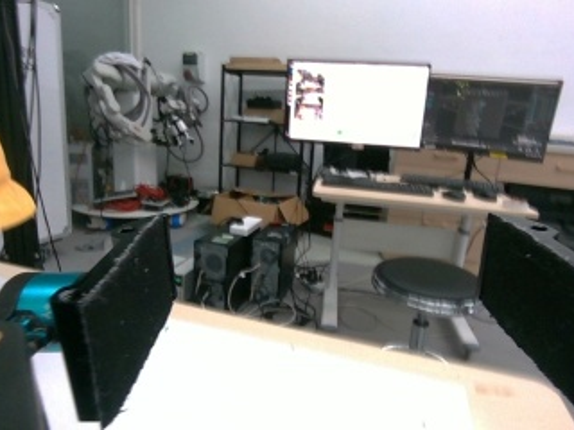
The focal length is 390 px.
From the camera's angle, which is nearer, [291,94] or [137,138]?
[291,94]

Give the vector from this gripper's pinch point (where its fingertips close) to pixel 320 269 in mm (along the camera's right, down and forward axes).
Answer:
(186, 316, 2196)

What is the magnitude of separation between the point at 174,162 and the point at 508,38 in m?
2.825

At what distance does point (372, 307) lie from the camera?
200.2 cm

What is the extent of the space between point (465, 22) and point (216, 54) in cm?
198.1

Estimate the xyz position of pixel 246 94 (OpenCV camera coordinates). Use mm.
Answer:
(-359, -1073, 3450)

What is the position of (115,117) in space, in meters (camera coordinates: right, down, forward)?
(-1.188, -0.678, 2.684)

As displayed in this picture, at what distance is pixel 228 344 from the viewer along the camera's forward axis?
475mm

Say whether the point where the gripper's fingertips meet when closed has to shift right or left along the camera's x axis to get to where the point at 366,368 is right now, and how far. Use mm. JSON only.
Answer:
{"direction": "right", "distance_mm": 83}

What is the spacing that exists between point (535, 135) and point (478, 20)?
1503 mm

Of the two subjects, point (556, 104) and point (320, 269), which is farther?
point (320, 269)

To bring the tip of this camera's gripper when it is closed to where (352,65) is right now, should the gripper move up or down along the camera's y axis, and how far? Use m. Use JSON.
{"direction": "up", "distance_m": 0.657}

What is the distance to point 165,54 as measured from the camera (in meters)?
3.527

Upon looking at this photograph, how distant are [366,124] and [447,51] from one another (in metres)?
1.510

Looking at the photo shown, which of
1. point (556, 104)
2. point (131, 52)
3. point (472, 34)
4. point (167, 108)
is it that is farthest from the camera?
point (131, 52)

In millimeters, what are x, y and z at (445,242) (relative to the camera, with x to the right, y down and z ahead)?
(774, 136, 1905)

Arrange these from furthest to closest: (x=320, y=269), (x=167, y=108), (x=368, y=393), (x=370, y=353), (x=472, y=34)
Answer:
1. (x=167, y=108)
2. (x=472, y=34)
3. (x=320, y=269)
4. (x=370, y=353)
5. (x=368, y=393)

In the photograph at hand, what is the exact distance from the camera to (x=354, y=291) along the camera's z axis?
2.175 meters

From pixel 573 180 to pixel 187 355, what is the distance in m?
2.465

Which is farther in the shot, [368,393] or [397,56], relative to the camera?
[397,56]

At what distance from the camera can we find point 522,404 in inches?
16.89

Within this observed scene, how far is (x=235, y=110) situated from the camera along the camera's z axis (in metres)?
3.500

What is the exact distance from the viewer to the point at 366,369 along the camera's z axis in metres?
0.446

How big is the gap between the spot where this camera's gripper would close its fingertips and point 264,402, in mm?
328

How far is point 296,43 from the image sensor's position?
3135mm

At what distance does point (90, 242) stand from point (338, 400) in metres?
2.633

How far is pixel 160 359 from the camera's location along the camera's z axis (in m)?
0.438
